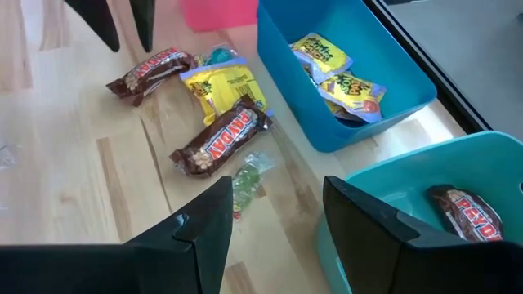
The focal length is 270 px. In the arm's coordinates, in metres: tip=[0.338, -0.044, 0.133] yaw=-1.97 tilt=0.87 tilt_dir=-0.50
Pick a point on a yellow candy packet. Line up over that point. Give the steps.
Yellow candy packet: pixel (328, 61)
Where the gripper would land: (253, 244)
Offset right in the image ≈ 0.087 m
Offset up in the image ≈ 0.211 m
Image right, in the arm's axes = (cos(yaw), sin(yaw)) = (cos(-1.97), sin(-1.97)) = (-0.389, -0.921)
Image up, in the arm's axes = (-sin(yaw), cos(yaw)) = (0.921, -0.389)
Move = offset right * image right + offset up * image up = 0.087 * (-0.389, -0.921) + 0.211 * (0.921, -0.389) = (0.160, -0.162) m
New position = tip + move = (0.338, -0.044) + (0.160, -0.162) = (0.498, -0.206) m
Length of the move = sqrt(0.160^2 + (-0.162)^2) = 0.228 m
Lined up before the move (within 0.02 m)? 0.228 >= 0.02, so no
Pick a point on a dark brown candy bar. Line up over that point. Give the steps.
Dark brown candy bar: pixel (471, 220)
Where the gripper would land: (253, 244)
Offset right in the image ≈ 0.202 m
Offset up in the image ≈ 0.022 m
Image right, in the arm's axes = (cos(yaw), sin(yaw)) = (cos(-1.97), sin(-1.97)) = (-0.389, -0.921)
Image up, in the arm's axes = (-sin(yaw), cos(yaw)) = (0.921, -0.389)
Move = offset right * image right + offset up * image up = 0.202 * (-0.389, -0.921) + 0.022 * (0.921, -0.389) = (-0.058, -0.195) m
New position = tip + move = (0.338, -0.044) + (-0.058, -0.195) = (0.280, -0.239) m
Length of the move = sqrt((-0.058)^2 + (-0.195)^2) = 0.203 m
Lined up before the move (within 0.02 m)? 0.203 >= 0.02, so no
